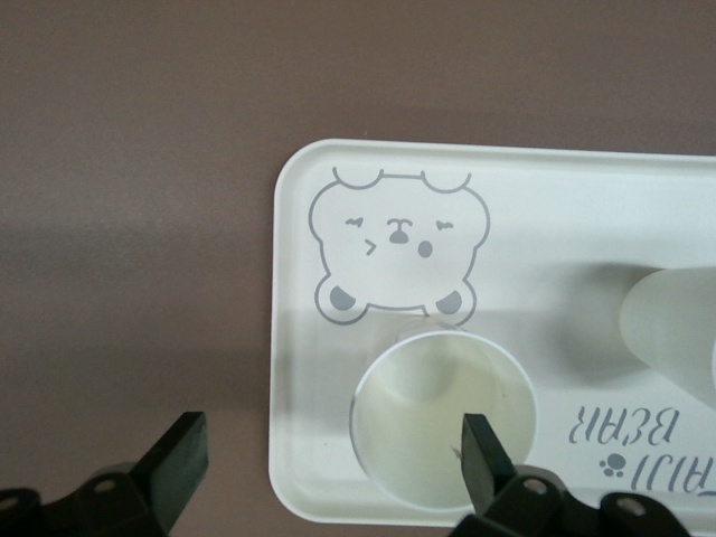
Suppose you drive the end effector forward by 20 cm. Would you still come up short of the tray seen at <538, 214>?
No
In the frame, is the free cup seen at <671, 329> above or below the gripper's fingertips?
In the frame, the free cup seen at <671, 329> is above the gripper's fingertips.
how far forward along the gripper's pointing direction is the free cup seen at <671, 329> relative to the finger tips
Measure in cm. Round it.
4 cm ahead.
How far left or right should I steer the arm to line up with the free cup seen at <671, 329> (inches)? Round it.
Close to 6 in to the right.
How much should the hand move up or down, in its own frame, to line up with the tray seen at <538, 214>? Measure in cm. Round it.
You'd move 9 cm up.
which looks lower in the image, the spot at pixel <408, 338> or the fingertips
In the image, the fingertips appear lower than the spot at pixel <408, 338>.
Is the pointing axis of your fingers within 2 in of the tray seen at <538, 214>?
No
